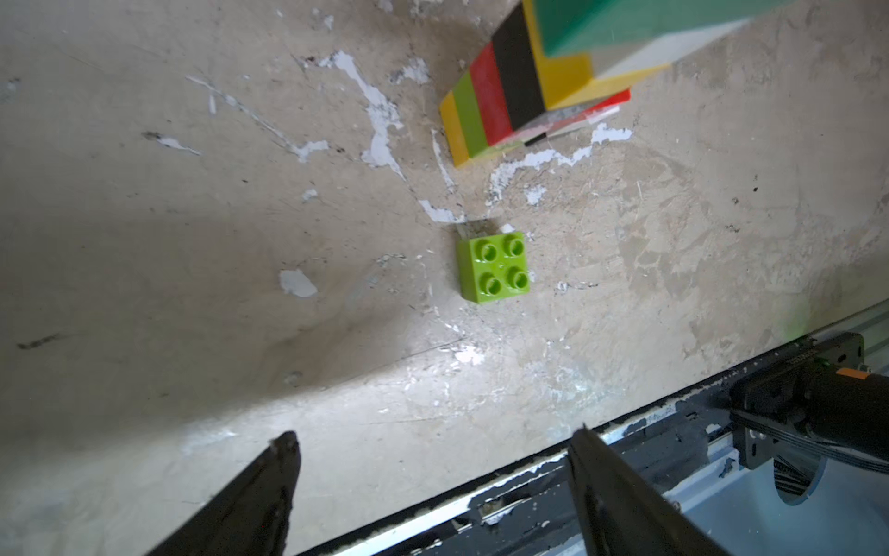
How far is the lime green lego brick at pixel column 464, row 93 displaced sideways from the gripper fingers in centimeters? Leave out the unit. Positive means right.
+1.0
Along the gripper's own up/down axis, how far is the lime green lego brick at pixel column 464, row 93 from the gripper's pointing line in centimeters? Leave out the unit. Positive means down.
-9.2
Operator question: how far should I jog the arm left/right and up/down to center on the lime-green square plastic brick at pixel column 489, row 257 in centimeters? Leave out the unit. Positive means right and down.
(+2.4, -2.3)
how far away is the lime green lego brick at pixel column 464, row 93 from the camera in this shot
Give it in centimeters. Leave out the unit.
13.8
